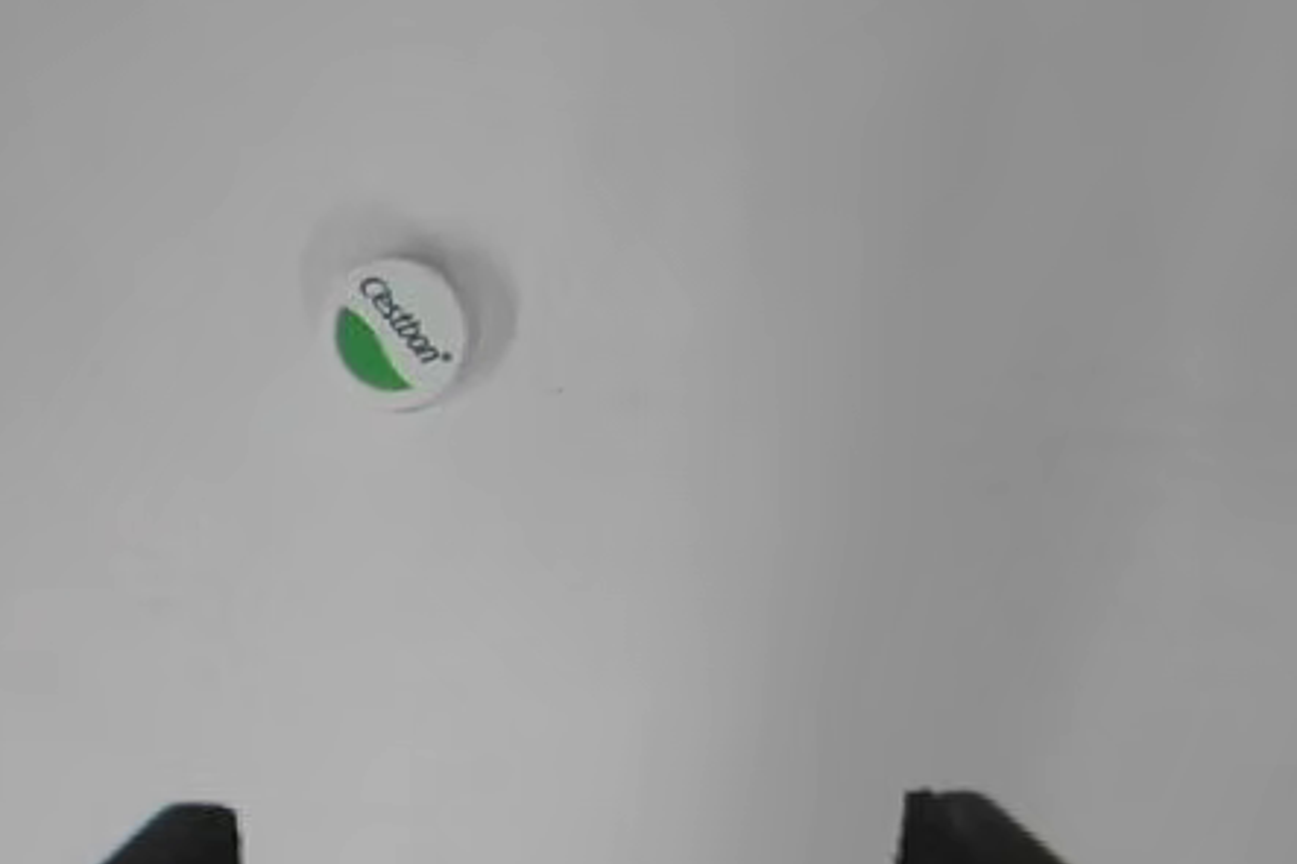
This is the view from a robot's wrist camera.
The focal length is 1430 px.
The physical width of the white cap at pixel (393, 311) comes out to 2.8 cm.
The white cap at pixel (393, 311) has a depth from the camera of 28.3 cm.
